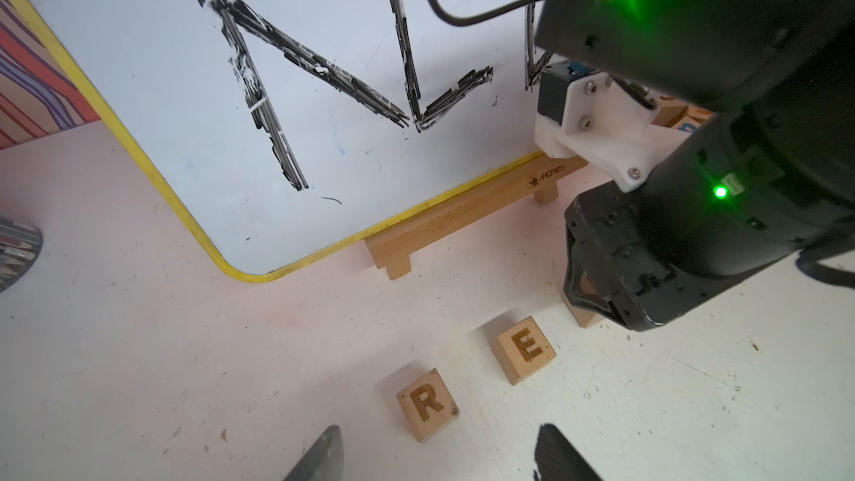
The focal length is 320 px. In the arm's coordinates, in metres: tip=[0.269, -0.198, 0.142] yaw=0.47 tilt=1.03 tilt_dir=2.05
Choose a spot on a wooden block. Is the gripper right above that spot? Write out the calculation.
Wooden block: at (426, 402)
Spot straight below the gripper: (441, 461)
Offset right in the image ≈ -0.008 m
Offset up in the image ≈ 0.028 m
Image right, in the arm's axes = (cos(yaw), sin(yaw)) = (cos(0.47), sin(0.47)) = (0.892, 0.453)
Image up, in the arm's axes = (-sin(yaw), cos(yaw)) = (-0.453, 0.892)
Move = offset right × image right + offset up × image up = -0.008 × (0.892, 0.453) + 0.028 × (-0.453, 0.892) = (-0.020, 0.021) m
Target = tip + move = (0.269, -0.198) + (-0.020, 0.021) = (0.249, -0.177) m
Distance to move = √((-0.020)² + 0.021²) = 0.029 m
Lined up (within 0.02 m)? 0.029 ≥ 0.02, so no
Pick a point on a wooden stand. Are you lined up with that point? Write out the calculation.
Wooden stand: at (533, 179)
Spot straight below the gripper: (441, 461)
Offset right in the image ≈ 0.072 m
Offset up in the image ≈ 0.172 m
Image right, in the arm's axes = (cos(yaw), sin(yaw)) = (cos(0.47), sin(0.47)) = (0.892, 0.453)
Image up, in the arm's axes = (-sin(yaw), cos(yaw)) = (-0.453, 0.892)
Move = offset right × image right + offset up × image up = 0.072 × (0.892, 0.453) + 0.172 × (-0.453, 0.892) = (-0.014, 0.186) m
Target = tip + move = (0.269, -0.198) + (-0.014, 0.186) = (0.255, -0.012) m
Distance to move = √((-0.014)² + 0.186²) = 0.187 m
Lined up (within 0.02 m)? 0.187 ≥ 0.02, so no
